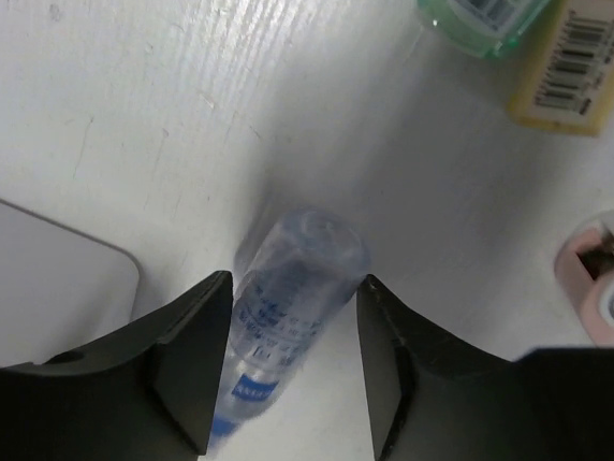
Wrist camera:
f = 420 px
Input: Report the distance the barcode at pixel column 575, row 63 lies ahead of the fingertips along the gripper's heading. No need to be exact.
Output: Moving straight along its axis, the tool tip reaches the level of the barcode at pixel column 575, row 63 after 1 centimetre.
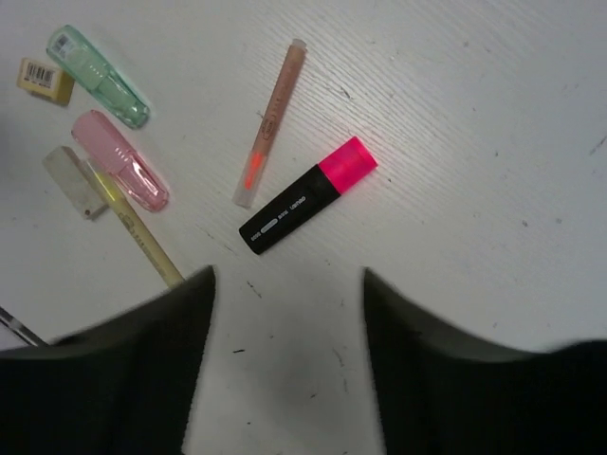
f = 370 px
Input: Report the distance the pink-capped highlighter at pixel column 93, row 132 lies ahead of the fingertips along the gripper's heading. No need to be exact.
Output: Moving straight along its axis, the tool tip reaches the level of the pink-capped highlighter at pixel column 93, row 132 after 14 centimetres.
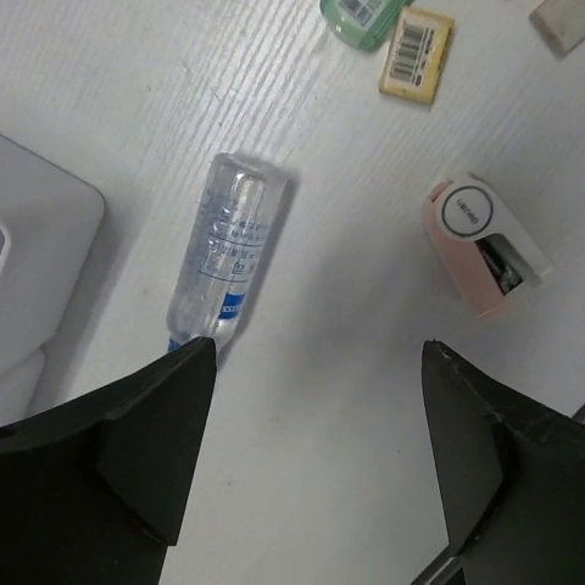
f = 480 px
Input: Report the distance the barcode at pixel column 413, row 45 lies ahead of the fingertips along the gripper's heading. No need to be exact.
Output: Moving straight along its axis, the tool tip reaches the level of the barcode at pixel column 413, row 45 after 11 centimetres.
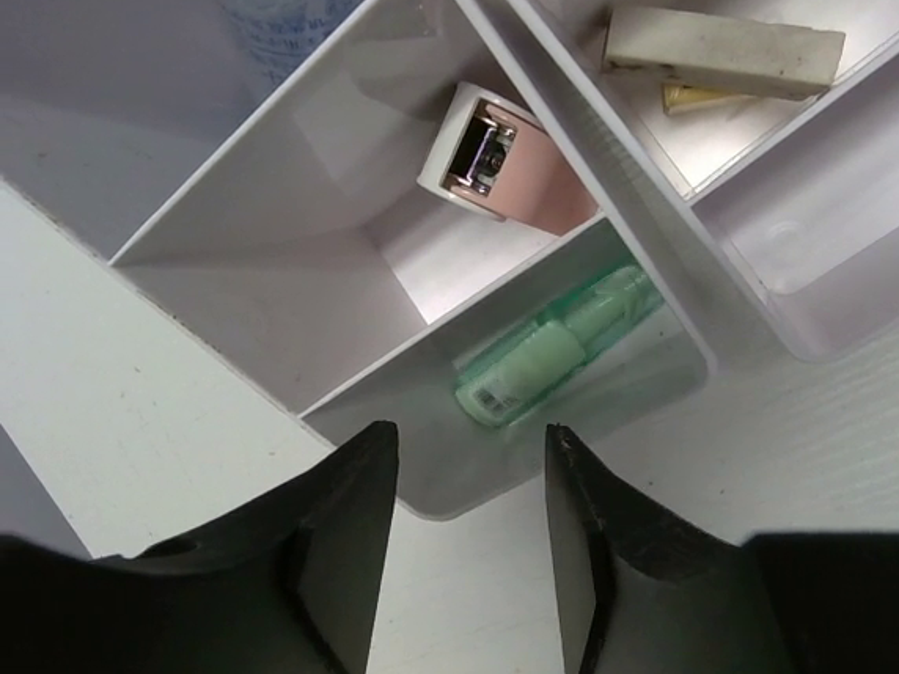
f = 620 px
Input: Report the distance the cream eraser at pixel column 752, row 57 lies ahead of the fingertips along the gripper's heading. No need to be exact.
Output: Moving straight along its axis, the tool tip reaches the level of the cream eraser at pixel column 752, row 57 after 7 centimetres.
